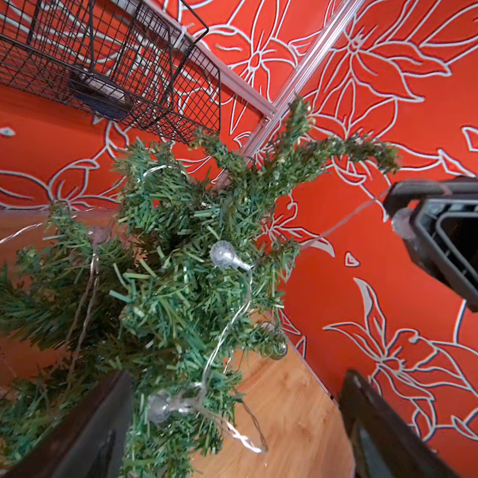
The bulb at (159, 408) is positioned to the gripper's left.
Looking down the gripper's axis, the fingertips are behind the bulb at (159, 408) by 4 cm.
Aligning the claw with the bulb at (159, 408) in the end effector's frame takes 5 cm left and 7 cm down.
